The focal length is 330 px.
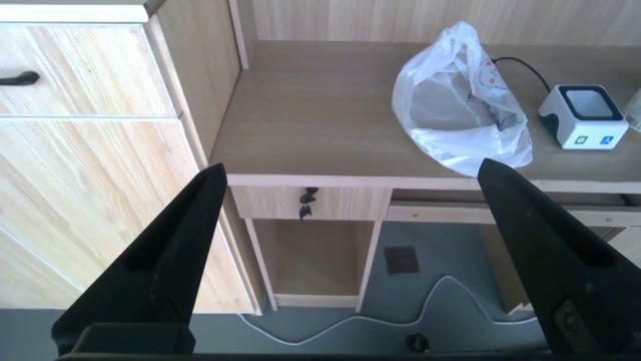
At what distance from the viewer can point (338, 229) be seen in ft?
3.661

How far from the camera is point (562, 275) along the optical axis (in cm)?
8.3

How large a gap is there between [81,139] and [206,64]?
22.0cm

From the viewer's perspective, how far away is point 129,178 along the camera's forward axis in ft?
1.816

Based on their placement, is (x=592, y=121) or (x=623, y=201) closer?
(x=592, y=121)

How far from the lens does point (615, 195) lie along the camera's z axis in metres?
0.643

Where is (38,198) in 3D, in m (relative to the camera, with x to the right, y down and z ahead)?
(-0.506, 0.016, 0.590)

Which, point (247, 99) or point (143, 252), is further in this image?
point (247, 99)

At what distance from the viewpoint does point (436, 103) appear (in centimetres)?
65.7

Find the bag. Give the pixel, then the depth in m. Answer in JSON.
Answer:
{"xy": [461, 100], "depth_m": 0.669}

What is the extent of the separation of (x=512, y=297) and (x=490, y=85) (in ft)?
2.361

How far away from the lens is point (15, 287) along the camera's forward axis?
33.90 inches

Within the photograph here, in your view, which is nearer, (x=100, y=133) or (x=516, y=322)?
(x=100, y=133)

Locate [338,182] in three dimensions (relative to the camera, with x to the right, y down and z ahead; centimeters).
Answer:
(3.0, -1.1, 55.3)

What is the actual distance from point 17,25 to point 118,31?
0.109m

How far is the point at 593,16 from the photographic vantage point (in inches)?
30.27

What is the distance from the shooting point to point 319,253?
106.1 cm

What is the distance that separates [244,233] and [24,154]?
1.352ft
